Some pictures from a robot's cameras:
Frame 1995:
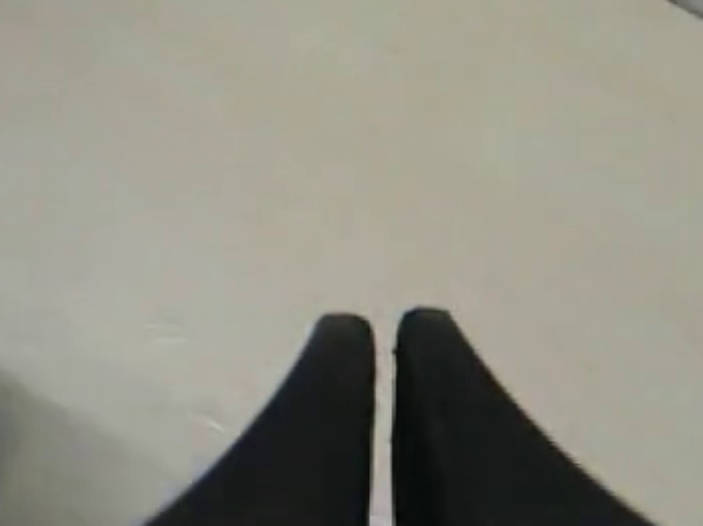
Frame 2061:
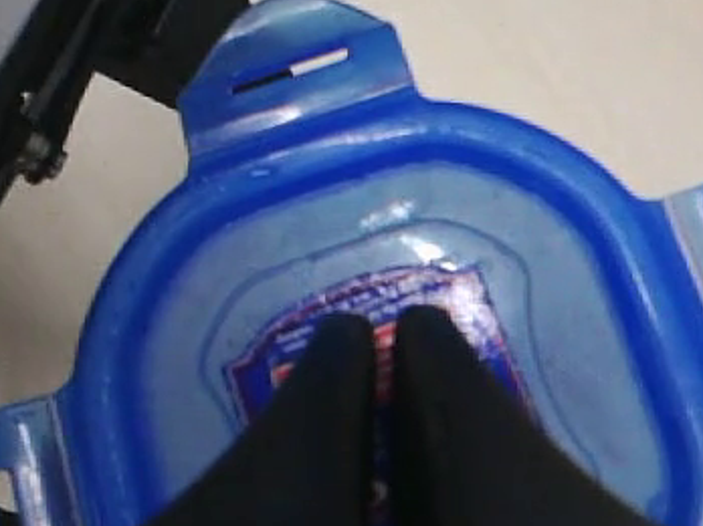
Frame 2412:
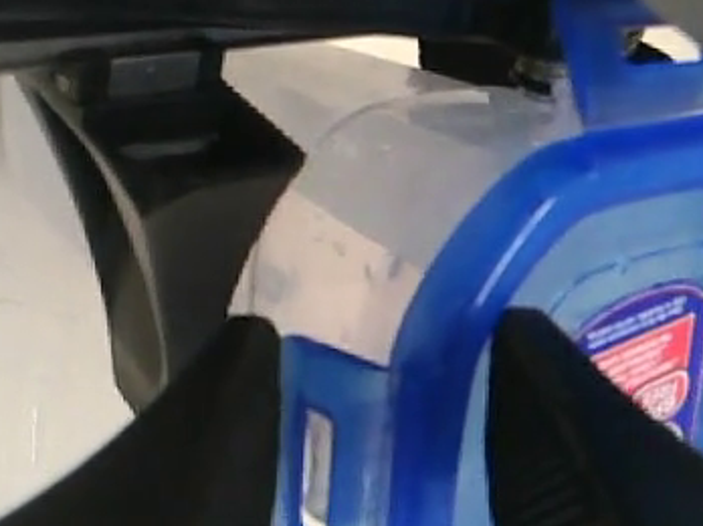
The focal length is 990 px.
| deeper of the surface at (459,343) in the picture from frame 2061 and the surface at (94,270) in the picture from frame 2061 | the surface at (94,270) in the picture from frame 2061 |
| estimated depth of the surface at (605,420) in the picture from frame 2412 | 0.090 metres |
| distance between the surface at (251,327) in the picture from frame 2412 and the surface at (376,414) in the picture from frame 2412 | 0.021 metres |
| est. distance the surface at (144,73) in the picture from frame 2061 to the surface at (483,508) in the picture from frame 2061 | 0.089 metres |
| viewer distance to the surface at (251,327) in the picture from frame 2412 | 0.111 metres |
